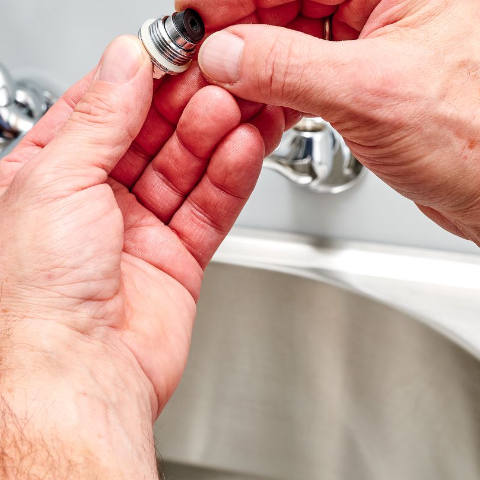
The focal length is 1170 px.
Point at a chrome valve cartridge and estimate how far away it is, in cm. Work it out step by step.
Location: (172, 41)
Edges: (153, 77), (196, 11)
Span in pixels = √((196 − 153)² + (77 − 11)²) = 79 px
True span ≈ 3.5 cm
Distance = focal length × true span / span in pixels = 1170 × 3.5 / 79 = 51.8 cm
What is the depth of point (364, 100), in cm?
48.4
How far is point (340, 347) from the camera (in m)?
0.664
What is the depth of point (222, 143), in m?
0.549
